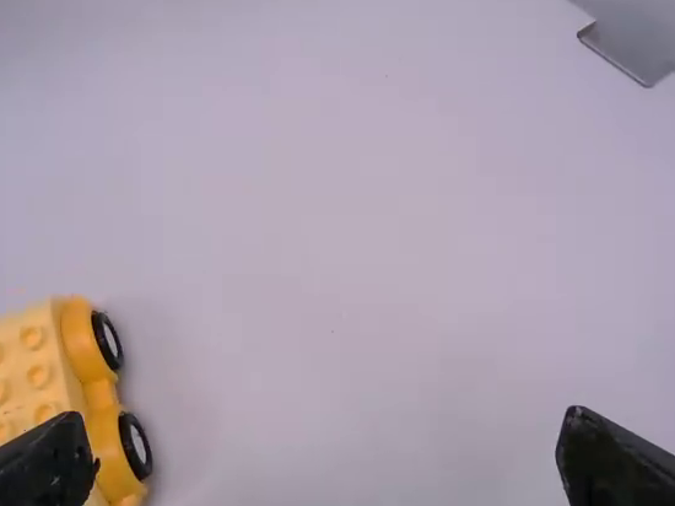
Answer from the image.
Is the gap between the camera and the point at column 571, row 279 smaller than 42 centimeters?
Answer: yes
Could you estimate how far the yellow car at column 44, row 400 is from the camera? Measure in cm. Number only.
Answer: 17.2
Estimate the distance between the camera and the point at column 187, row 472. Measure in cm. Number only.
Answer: 20.1
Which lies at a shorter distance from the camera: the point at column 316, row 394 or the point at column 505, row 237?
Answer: point at column 316, row 394
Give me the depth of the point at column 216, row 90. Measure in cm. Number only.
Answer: 30.5
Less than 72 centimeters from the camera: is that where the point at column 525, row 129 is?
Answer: yes
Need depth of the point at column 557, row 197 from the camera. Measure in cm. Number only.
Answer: 28.5
